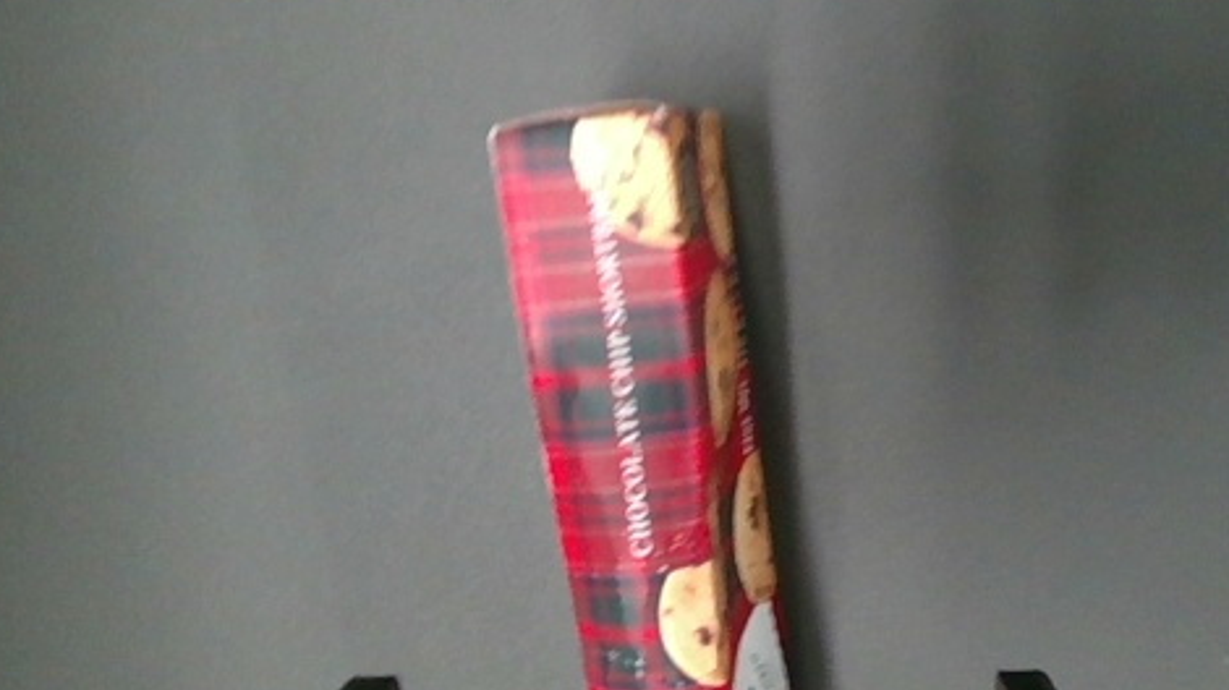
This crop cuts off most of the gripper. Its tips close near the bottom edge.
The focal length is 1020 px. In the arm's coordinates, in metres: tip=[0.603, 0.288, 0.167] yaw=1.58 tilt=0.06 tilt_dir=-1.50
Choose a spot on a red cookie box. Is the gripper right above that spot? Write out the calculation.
Red cookie box: pixel (662, 495)
Where the gripper would land: (748, 457)
Offset right in the image ≈ -0.015 m
Offset up in the image ≈ 0.007 m (measured in the arm's xy plane; from this camera angle, the point appears below the landing spot)
Image right, in the arm's axes = (cos(yaw), sin(yaw)) = (cos(1.58), sin(1.58)) = (-0.009, 1.000)
Image up, in the arm's axes = (-sin(yaw), cos(yaw)) = (-1.000, -0.009)
Move = offset right * image right + offset up * image up = -0.015 * (-0.009, 1.000) + 0.007 * (-1.000, -0.009) = (-0.007, -0.015) m
Target = tip + move = (0.603, 0.288) + (-0.007, -0.015) = (0.596, 0.273) m
Distance to move = sqrt((-0.007)^2 + (-0.015)^2) = 0.017 m
Lined up (within 0.02 m)? 0.017 < 0.02, so yes
